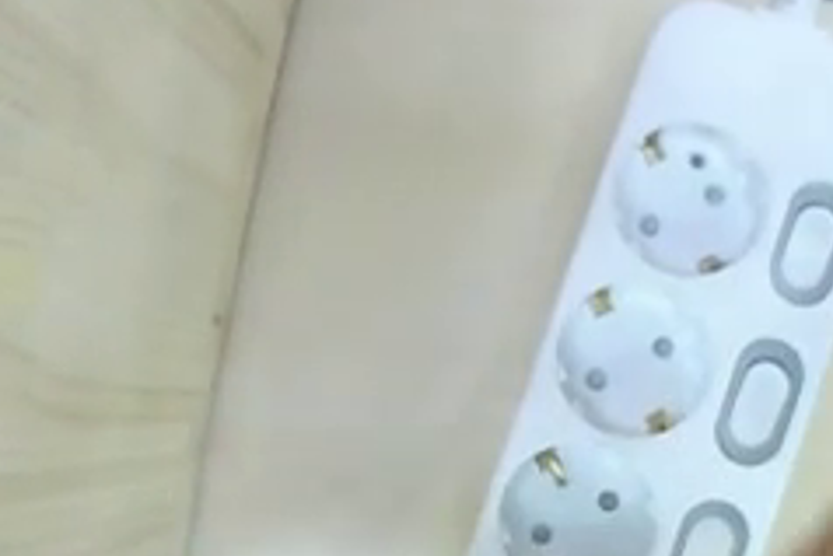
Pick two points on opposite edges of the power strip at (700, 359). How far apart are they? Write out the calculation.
True span ~ 6.7 cm
Opposite edges: (554, 309), (812, 398)
Span in pixels = sqrt((812 - 554)**2 + (398 - 309)**2) = 273 px
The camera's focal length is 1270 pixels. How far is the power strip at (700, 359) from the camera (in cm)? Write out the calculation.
Distance = focal length * true span / span in pixels = 1270 * 6.7 / 273 = 31.2 cm
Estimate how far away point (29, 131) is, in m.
0.191
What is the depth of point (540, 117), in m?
0.350
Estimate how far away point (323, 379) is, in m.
0.342
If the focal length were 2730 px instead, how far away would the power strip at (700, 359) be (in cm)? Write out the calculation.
Distance = focal length * true span / span in pixels = 2730 * 6.7 / 273 = 67.0 cm
